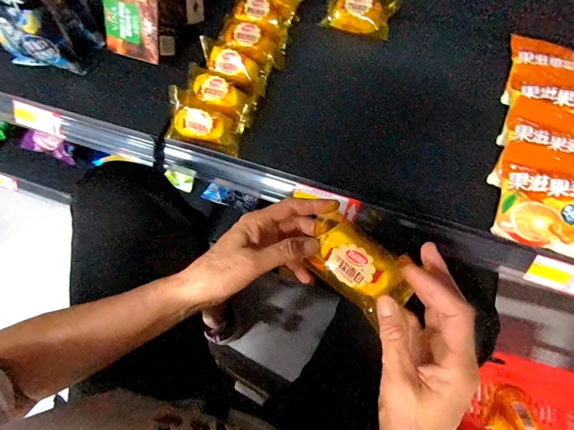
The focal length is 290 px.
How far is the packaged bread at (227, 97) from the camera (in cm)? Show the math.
Edge pixels: (189, 68), (252, 118)
Real span ≈ 11.8 cm
Apparent span = √((252 - 189)² + (118 - 68)²) = 80 px
Distance from the camera = focal length × real span / apparent span = 290 × 11.8 / 80 = 42.8 cm
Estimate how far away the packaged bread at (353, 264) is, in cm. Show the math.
Edge pixels: (316, 218), (405, 303)
Real span ≈ 11.3 cm
Apparent span = √((405 - 316)² + (303 - 218)²) = 123 px
Distance from the camera = focal length × real span / apparent span = 290 × 11.3 / 123 = 26.6 cm
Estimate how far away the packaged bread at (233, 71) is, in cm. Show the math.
Edge pixels: (200, 42), (266, 83)
Real span ≈ 11.7 cm
Apparent span = √((266 - 200)² + (83 - 42)²) = 78 px
Distance from the camera = focal length × real span / apparent span = 290 × 11.7 / 78 = 43.5 cm
